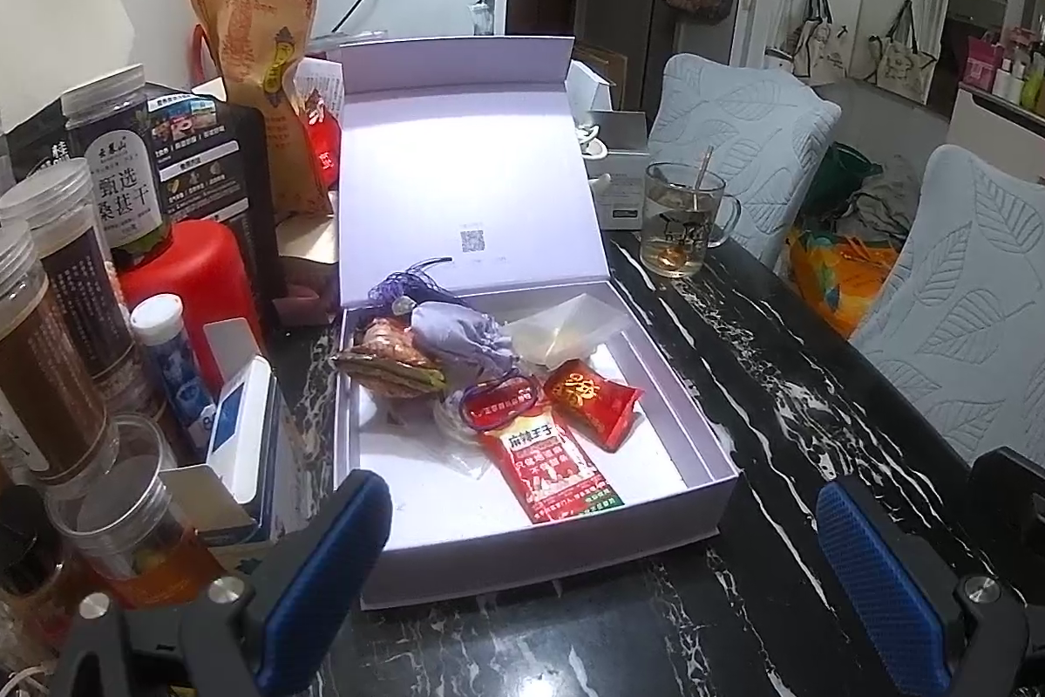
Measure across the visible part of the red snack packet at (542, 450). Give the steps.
Physical span ~ 5.3 cm
Edges: (504, 476), (571, 433)
Span in pixels = sqrt((571 - 504)**2 + (476 - 433)**2) = 80 px
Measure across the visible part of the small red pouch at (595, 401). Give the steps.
Physical span ~ 7.0 cm
Edges: (552, 373), (633, 426)
Span in pixels = sqrt((633 - 552)**2 + (426 - 373)**2) = 97 px
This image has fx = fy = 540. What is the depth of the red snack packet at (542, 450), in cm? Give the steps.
Depth = focal length * physical span / span in pixels = 540 * 5.3 / 80 = 35.8 cm
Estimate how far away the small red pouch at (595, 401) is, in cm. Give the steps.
Depth = focal length * physical span / span in pixels = 540 * 7.0 / 97 = 39.0 cm
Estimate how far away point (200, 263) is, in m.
0.252
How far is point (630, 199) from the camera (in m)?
0.650
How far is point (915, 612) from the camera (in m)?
0.065
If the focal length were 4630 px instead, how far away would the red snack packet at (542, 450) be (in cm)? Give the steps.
Depth = focal length * physical span / span in pixels = 4630 * 5.3 / 80 = 306.7 cm
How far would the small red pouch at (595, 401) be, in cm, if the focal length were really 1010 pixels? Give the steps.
Depth = focal length * physical span / span in pixels = 1010 * 7.0 / 97 = 72.9 cm
